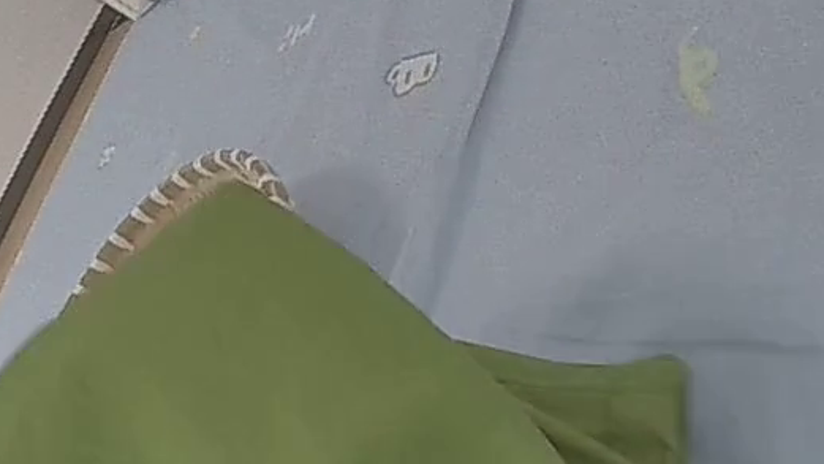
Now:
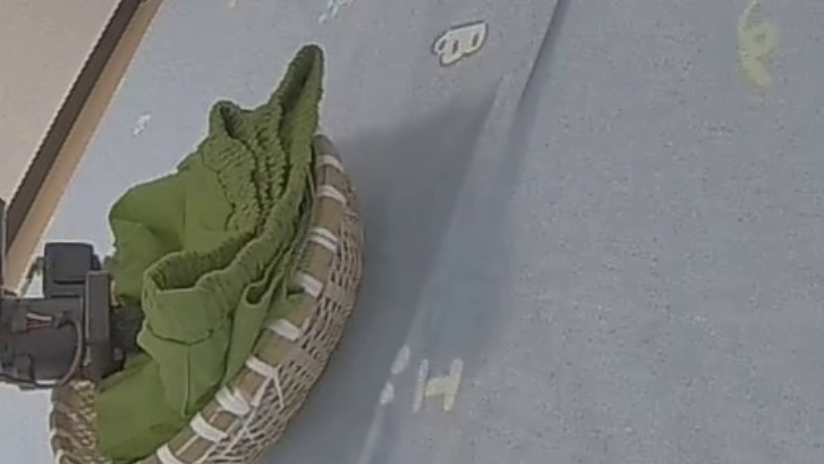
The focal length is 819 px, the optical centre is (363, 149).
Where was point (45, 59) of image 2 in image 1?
[15, 89]
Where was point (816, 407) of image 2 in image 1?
[756, 430]
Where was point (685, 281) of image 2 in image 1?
[629, 307]
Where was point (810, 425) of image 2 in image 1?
[750, 448]
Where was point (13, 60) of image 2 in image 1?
out of view
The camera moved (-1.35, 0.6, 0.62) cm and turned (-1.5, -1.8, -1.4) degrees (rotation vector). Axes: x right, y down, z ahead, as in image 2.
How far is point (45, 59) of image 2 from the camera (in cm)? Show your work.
Match in image 1: (15, 89)
Lens distortion: too large to triangulate
Depth by eye ~ 331.9 cm
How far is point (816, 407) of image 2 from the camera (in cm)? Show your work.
Match in image 1: (756, 430)
Lens distortion: too large to triangulate
Depth by eye ~ 25.8 cm
